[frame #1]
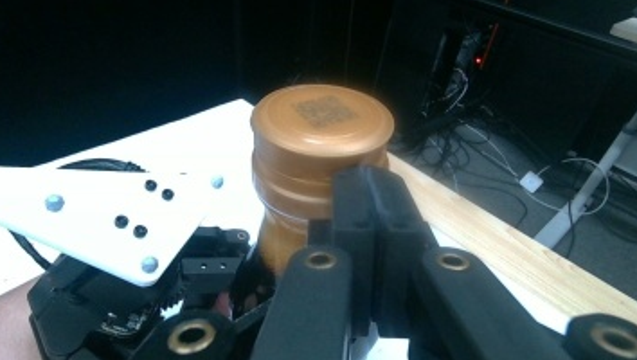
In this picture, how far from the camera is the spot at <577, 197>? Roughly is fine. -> 1.5 meters
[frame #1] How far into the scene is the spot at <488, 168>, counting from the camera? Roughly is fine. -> 1.7 meters
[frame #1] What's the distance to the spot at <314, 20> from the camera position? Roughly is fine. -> 1.3 meters
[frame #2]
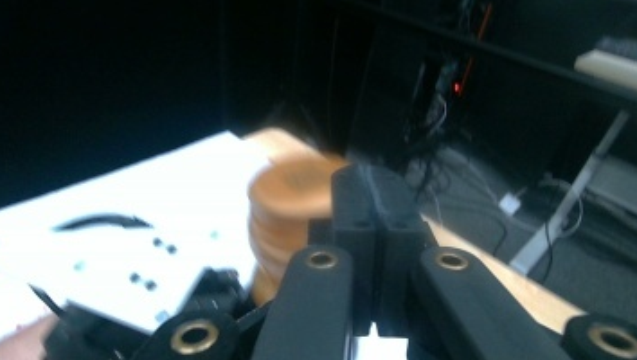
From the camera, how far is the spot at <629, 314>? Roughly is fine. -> 1.3 meters
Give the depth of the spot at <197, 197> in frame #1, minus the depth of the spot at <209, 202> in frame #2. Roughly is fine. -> -0.3 meters
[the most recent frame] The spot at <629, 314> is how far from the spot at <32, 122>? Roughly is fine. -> 1.9 meters
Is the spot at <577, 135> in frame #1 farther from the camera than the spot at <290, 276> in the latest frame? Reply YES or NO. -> YES
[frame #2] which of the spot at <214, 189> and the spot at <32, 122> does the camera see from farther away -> The spot at <32, 122>
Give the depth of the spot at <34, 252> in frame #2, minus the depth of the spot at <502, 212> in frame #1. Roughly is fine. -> -1.4 meters
